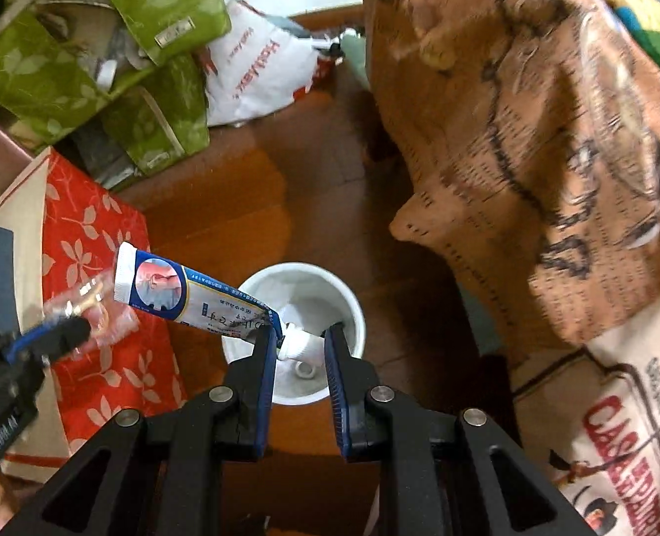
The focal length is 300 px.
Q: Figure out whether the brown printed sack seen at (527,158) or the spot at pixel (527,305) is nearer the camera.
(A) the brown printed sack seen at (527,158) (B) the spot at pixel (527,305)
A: (A) the brown printed sack seen at (527,158)
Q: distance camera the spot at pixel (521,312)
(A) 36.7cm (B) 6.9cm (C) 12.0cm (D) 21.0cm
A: (D) 21.0cm
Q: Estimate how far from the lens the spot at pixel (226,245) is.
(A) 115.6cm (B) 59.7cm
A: (B) 59.7cm
